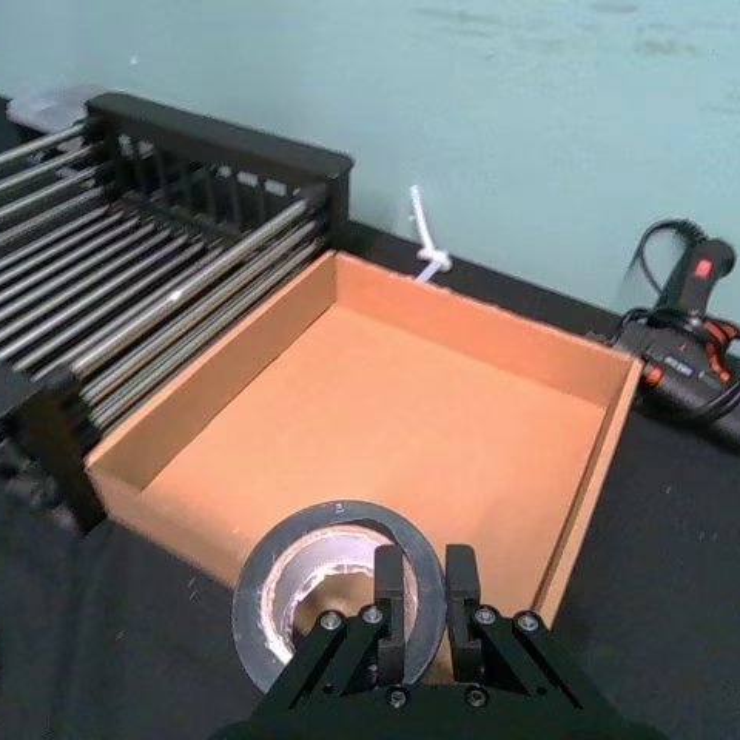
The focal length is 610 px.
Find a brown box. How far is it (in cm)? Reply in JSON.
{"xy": [393, 392], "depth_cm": 35.3}
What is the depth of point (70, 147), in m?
0.426
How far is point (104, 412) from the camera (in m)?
0.264
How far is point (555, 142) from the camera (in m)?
0.387
